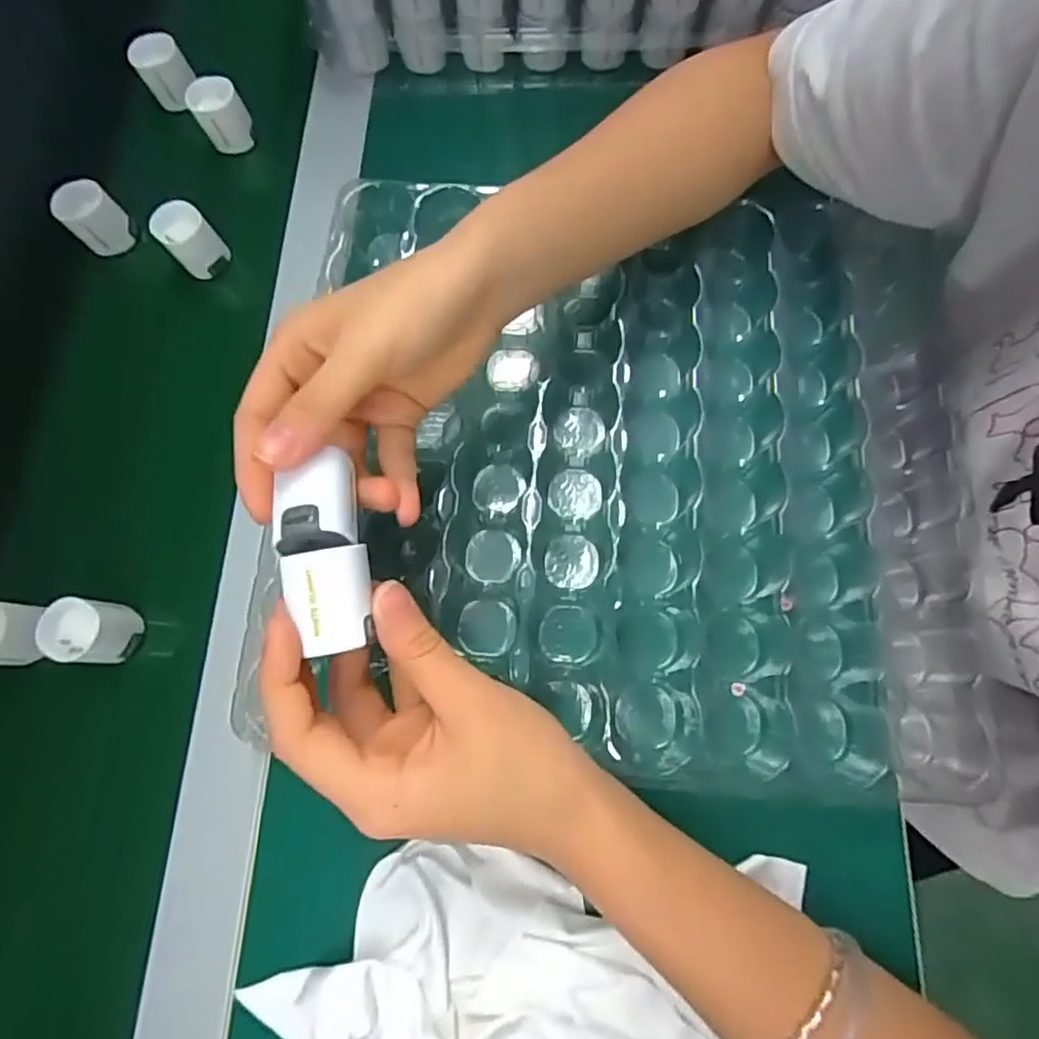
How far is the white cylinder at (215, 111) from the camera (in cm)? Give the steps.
Opposite edges: (198, 77), (244, 154)
Physical size ≈ 5.9 cm
Size in pixels = √((244 − 198)² + (154 − 77)²) = 90 px
Focal length ≈ 650 px
Depth = focal length × physical size ÷ size in pixels = 650 × 5.9 ÷ 90 = 42.6 cm
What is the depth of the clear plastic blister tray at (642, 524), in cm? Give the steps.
Opposite edges: (363, 524), (966, 524)
Physical size ≈ 31.1 cm
Size in pixels = 966 − 363 = 603 px
Depth = focal length × physical size ÷ size in pixels = 650 × 31.1 ÷ 603 = 33.5 cm
